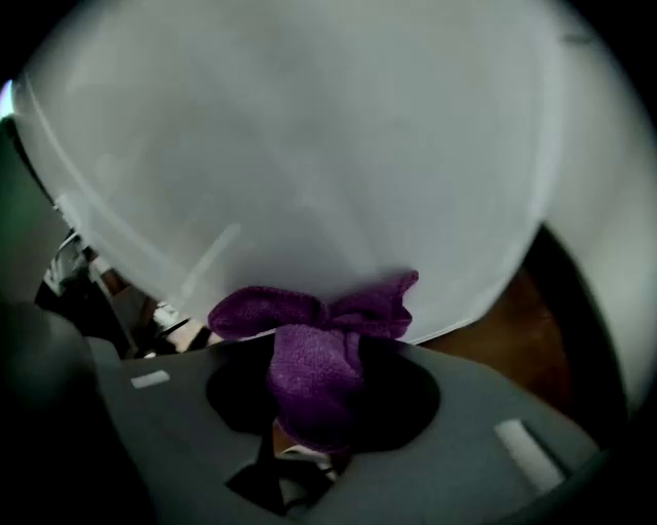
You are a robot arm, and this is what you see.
How far off is point x=273, y=275 from whoever took this picture? Reply in plain English. Looks like 12.1 cm.
Give me the depth of point x=275, y=284. Reply in plain English. Somewhere near 12.6 cm.
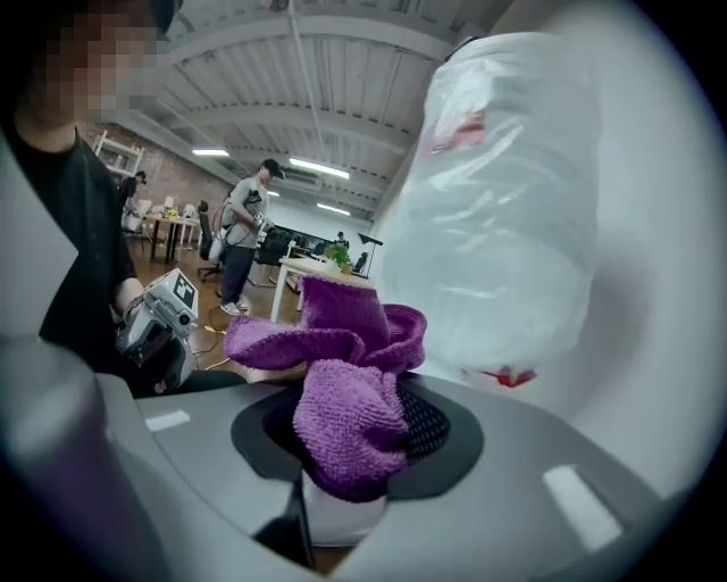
How far off is point x=291, y=334 from whoever took this picture? Reply in plain English. Looks like 7.4 cm.
Give me the depth of point x=323, y=416. Reply in plain English. Somewhere near 5.8 cm.
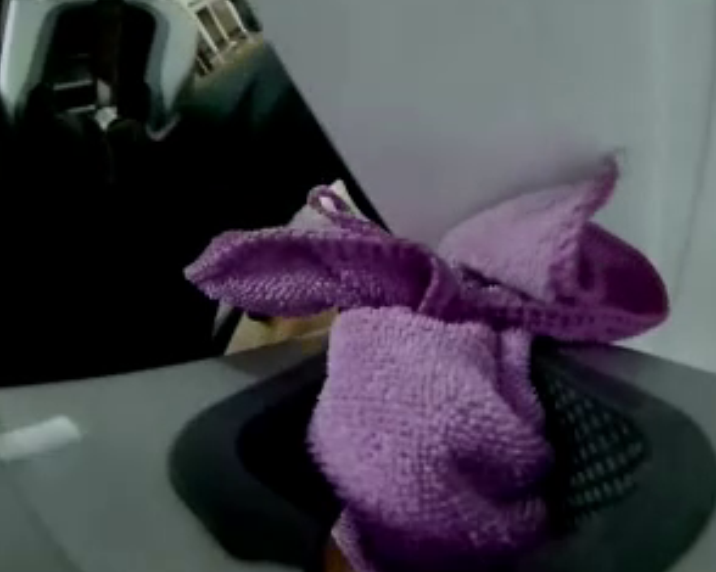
How far off is the purple cloth at x=422, y=390 from whoever took this picture? Reply in plain English. Looks like 7.4 cm.
Give me the depth of point x=381, y=256. Reply in plain English. Somewhere near 9.9 cm.
